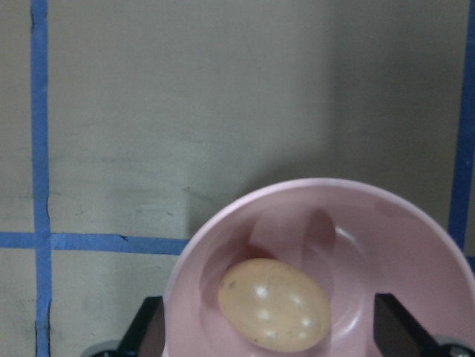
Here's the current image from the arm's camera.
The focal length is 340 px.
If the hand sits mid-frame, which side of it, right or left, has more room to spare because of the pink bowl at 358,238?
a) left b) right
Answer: a)
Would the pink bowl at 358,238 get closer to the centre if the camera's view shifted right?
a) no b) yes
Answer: b)
